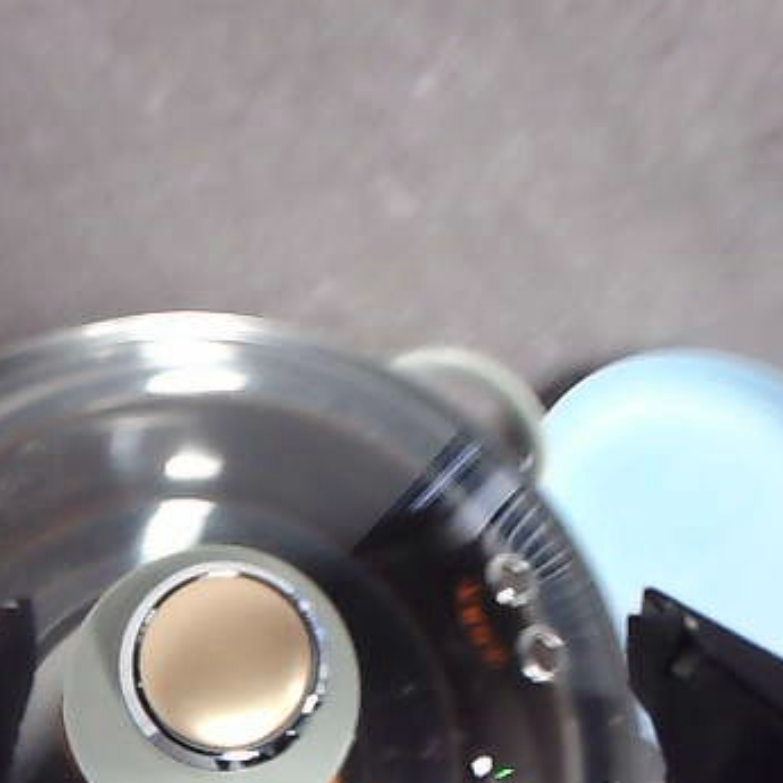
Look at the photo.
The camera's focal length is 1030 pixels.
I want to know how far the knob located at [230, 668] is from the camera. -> 22.9 cm
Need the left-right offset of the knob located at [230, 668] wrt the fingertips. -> Left: 2.3 cm
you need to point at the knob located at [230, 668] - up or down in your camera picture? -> Down
